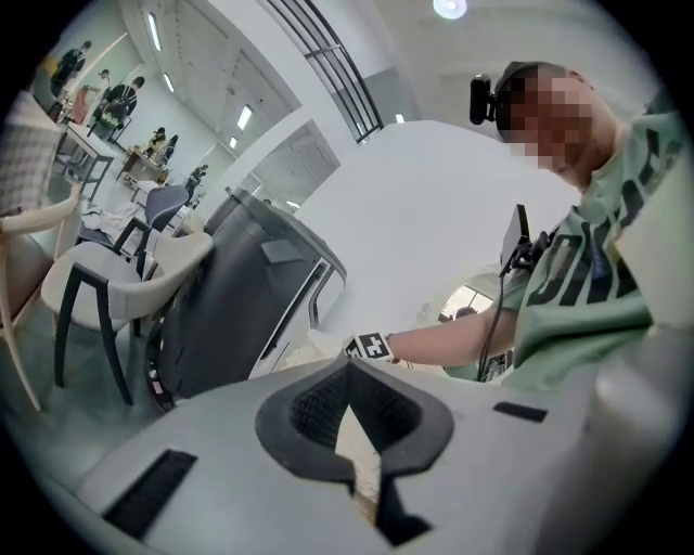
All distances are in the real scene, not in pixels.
Straight-line distance, the point at (400, 210) to the point at (408, 305): 0.774 m.
The point at (329, 267) lies at a distance from the point at (278, 269) of about 0.236 m.
The segment joining the point at (281, 280) and the point at (305, 293) has a length of 0.138 m.
From the lens, the point at (278, 269) is about 0.567 m away.
From the lens, the point at (222, 275) is about 0.476 m away.
Relative to the camera, the point at (329, 267) sits at a depth of 0.731 m.
